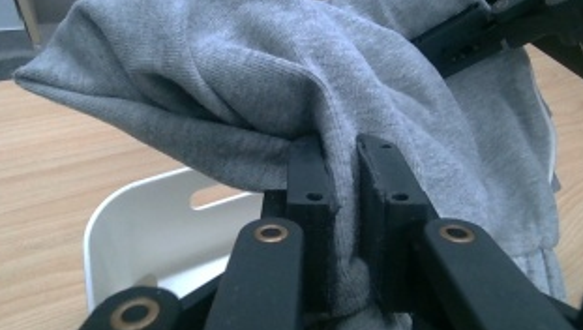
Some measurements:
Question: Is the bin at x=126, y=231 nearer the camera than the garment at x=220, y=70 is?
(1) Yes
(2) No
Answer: (2) No

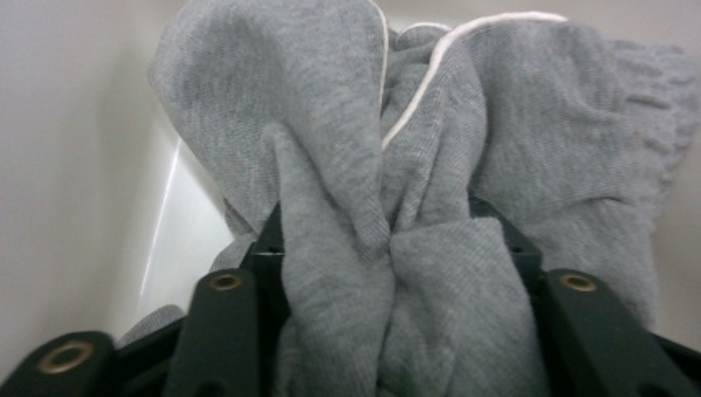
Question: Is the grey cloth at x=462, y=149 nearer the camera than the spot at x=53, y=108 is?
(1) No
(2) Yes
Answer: (2) Yes

